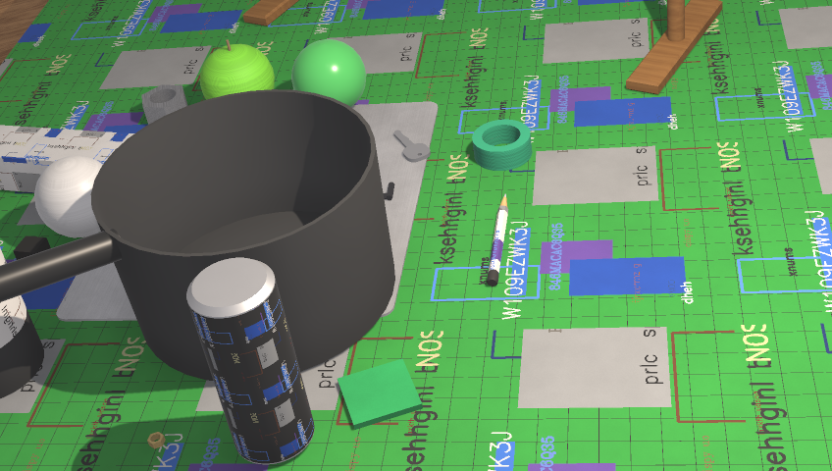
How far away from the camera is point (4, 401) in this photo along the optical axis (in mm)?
863

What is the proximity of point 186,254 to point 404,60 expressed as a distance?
45.7 cm

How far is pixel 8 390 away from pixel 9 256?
171 millimetres

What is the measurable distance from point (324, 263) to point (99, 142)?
33.9cm

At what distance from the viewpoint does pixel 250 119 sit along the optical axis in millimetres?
938

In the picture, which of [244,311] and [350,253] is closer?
[244,311]

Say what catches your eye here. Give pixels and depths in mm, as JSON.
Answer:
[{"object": "can", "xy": [251, 359], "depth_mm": 721}, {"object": "pencil", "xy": [497, 243], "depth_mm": 916}]

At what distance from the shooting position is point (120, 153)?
887 millimetres

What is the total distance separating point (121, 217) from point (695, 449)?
0.437 meters

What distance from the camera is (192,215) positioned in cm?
96.3

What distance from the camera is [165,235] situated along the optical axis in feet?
3.109

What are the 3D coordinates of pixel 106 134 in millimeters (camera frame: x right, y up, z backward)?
(-268, 87, -1058)

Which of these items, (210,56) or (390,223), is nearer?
(390,223)

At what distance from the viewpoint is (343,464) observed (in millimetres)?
772

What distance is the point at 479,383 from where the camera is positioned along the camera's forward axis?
2.668 ft

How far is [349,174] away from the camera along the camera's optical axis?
0.932 metres

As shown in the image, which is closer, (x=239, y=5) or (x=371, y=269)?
(x=371, y=269)

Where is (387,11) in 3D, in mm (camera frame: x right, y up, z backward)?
(-30, 231, -1256)
